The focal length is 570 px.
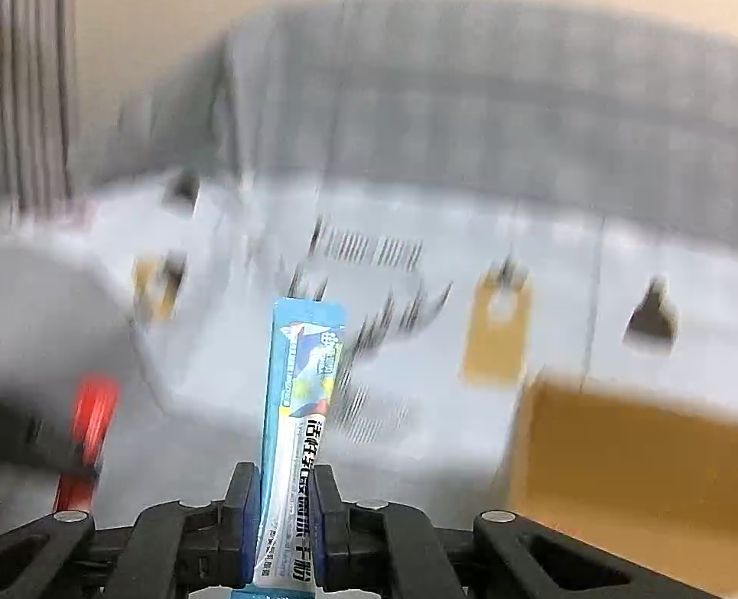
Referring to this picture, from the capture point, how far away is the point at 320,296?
2.115ft

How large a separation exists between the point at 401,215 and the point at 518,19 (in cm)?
28.2

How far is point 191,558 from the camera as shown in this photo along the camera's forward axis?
80 millimetres

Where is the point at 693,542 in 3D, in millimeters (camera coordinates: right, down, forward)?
(269, 185, 375)

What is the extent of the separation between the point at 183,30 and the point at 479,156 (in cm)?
57.1

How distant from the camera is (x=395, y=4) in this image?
640 mm

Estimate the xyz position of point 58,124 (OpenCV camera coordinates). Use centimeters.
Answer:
(-56.1, -33.8, 91.2)

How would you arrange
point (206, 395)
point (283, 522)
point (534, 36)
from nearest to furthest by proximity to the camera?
point (283, 522)
point (206, 395)
point (534, 36)

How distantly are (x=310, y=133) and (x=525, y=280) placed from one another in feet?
1.01

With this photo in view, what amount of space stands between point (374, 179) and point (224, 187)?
0.18 meters

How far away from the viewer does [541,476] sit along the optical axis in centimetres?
41.4

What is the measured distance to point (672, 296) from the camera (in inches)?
22.63

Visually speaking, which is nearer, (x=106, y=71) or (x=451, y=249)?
(x=451, y=249)

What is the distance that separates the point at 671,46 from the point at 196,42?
721 millimetres

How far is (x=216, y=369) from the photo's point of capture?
0.58m

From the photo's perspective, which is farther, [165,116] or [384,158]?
[165,116]

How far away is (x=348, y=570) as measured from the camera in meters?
0.09

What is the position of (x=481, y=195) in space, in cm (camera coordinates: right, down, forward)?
(12.9, -11.8, 63.6)

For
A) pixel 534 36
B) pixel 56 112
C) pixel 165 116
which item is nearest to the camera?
pixel 534 36

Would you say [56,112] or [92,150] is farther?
[56,112]

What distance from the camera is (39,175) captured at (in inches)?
35.04

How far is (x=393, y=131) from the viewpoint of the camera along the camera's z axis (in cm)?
65.5

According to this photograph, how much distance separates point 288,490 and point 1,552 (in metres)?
0.06
